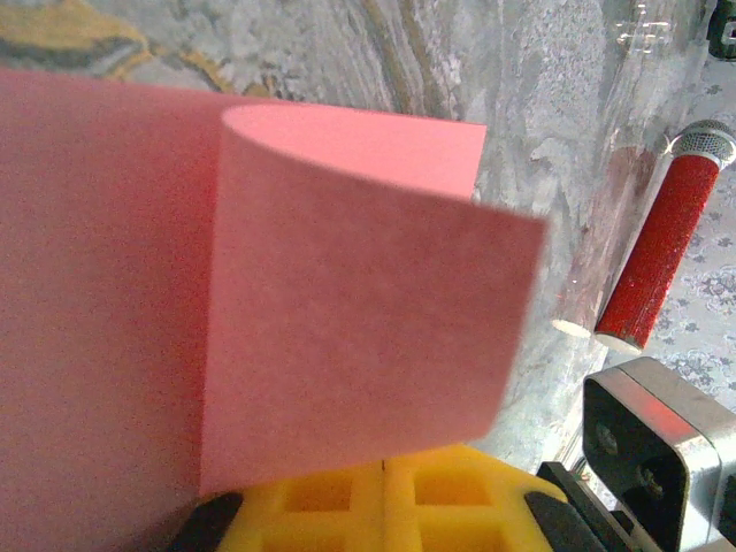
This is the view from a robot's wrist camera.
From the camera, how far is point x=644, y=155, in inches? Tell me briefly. The camera sees point x=644, y=155 at a depth of 12.3 inches.
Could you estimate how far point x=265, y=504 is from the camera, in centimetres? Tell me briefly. The range from the camera to point x=265, y=504 is 6.1 centimetres.
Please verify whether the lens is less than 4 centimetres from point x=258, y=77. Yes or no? No.
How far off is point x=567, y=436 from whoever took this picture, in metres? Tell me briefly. Along the camera's viewing axis, point x=567, y=436 is 0.474 metres out.
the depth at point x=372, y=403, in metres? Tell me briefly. Measured from the camera, point x=372, y=403 is 0.066 metres away.
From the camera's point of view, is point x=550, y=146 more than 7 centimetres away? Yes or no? Yes.
